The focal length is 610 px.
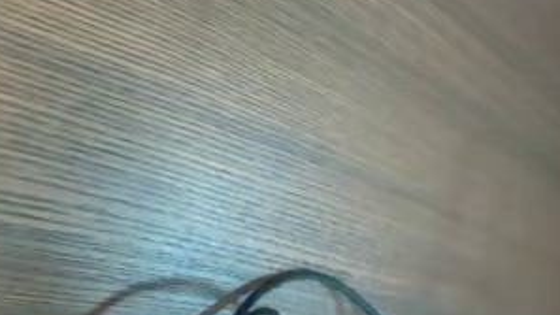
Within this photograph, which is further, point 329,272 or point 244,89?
point 329,272

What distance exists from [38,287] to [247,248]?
0.312 feet

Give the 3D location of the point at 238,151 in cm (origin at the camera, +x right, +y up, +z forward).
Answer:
(-1.8, 0.2, 25.2)

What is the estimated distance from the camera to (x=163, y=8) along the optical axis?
218 millimetres

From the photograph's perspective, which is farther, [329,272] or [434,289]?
[434,289]

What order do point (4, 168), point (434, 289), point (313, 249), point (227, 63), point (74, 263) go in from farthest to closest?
point (434, 289)
point (313, 249)
point (227, 63)
point (74, 263)
point (4, 168)

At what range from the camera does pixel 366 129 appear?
0.310 m

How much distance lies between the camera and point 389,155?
326 mm

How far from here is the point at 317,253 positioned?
0.295 metres

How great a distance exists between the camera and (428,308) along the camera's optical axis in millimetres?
370

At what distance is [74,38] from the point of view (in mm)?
194

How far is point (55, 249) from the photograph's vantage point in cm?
19.7

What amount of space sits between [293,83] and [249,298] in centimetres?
9.4

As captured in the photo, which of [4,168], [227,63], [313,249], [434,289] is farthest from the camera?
[434,289]

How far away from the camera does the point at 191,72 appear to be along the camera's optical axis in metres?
0.230

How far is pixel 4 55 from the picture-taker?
177mm

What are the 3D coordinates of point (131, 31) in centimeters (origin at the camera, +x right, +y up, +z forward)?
(-5.2, 4.4, 20.9)

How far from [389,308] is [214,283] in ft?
0.418

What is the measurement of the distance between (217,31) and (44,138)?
0.082m

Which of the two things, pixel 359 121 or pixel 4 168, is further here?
pixel 359 121

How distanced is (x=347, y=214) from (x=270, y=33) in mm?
99

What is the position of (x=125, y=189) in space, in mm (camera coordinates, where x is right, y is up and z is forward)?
(-56, -12, 215)

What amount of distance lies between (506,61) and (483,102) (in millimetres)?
33
